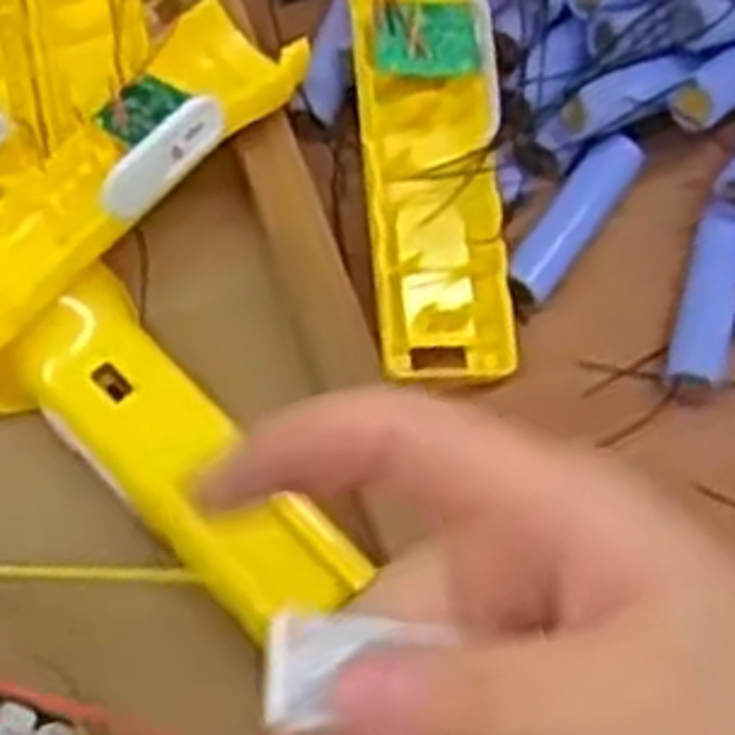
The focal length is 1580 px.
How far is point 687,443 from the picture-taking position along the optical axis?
502mm

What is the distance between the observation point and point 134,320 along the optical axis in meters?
0.51

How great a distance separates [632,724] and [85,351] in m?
0.27

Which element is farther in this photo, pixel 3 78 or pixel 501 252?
pixel 3 78

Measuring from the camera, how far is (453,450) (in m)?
0.29

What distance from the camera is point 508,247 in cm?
52.4

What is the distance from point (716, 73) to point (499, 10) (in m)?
0.08

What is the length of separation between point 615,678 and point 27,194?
303 mm

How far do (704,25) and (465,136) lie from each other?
84 mm

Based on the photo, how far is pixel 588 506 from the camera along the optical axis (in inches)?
11.40

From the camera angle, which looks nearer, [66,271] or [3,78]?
[66,271]

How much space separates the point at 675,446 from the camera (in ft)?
1.65

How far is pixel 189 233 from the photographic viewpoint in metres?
0.54

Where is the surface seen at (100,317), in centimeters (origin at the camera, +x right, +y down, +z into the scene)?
(-8.6, -1.6, 50.7)

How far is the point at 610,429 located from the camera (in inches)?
19.93

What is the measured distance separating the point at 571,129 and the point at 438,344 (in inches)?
3.25

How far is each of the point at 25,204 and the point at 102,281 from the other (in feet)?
0.12

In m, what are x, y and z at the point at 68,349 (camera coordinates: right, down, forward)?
(-0.096, -0.006, 0.504)

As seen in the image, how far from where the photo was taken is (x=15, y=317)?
48.7cm

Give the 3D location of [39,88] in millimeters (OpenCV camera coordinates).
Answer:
(-115, -98, 557)
